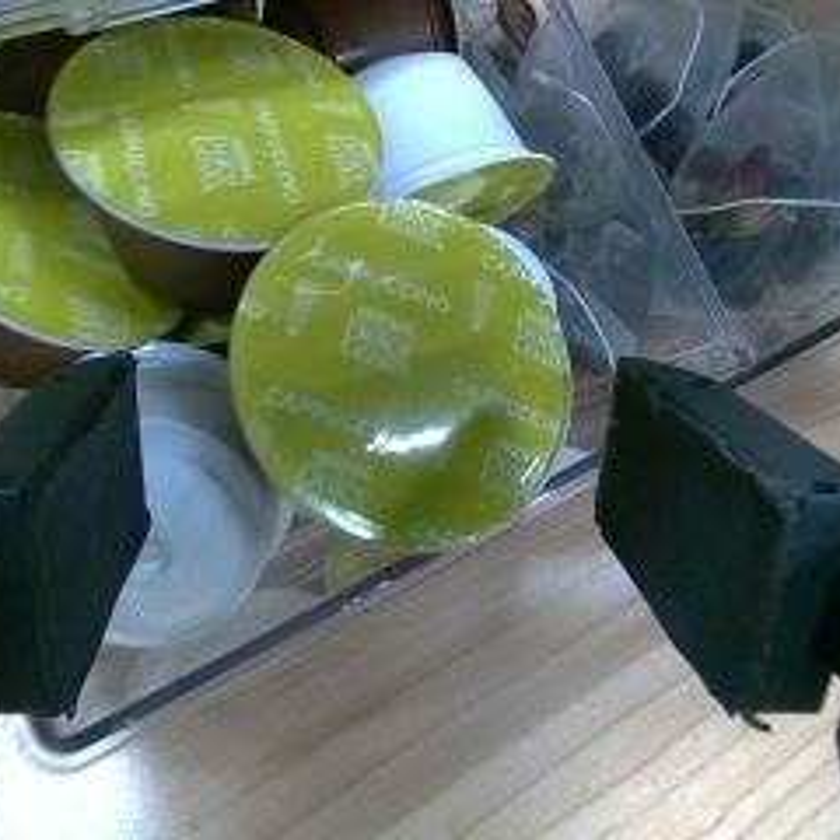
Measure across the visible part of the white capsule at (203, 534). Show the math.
Real span ≈ 4.7 cm
Edges: (192, 637), (223, 359)
Apparent span = √((223 - 192)² + (637 - 359)²) = 280 px
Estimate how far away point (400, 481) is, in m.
0.106
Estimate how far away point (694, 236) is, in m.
0.163
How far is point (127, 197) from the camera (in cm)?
10.8
